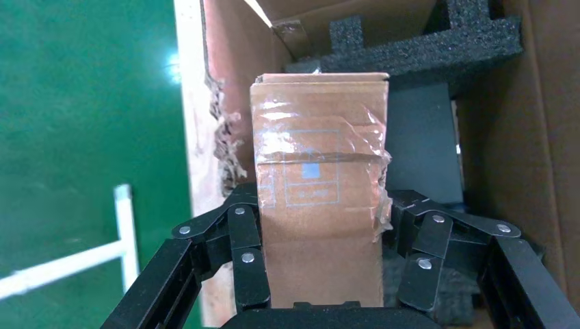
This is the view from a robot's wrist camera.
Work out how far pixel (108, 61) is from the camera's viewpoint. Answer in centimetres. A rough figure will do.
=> It's roughly 49 centimetres from the lens.
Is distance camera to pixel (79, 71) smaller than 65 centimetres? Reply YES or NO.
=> YES.
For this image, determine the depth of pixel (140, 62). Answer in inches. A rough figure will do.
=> It's about 19 inches away.
